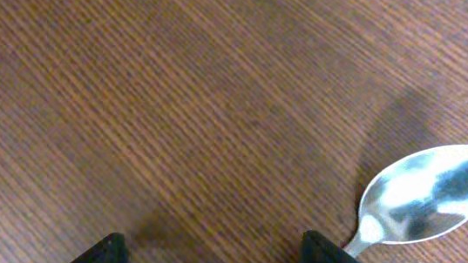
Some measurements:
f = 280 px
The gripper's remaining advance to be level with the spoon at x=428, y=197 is 0.9 cm.
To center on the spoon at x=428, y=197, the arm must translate right.
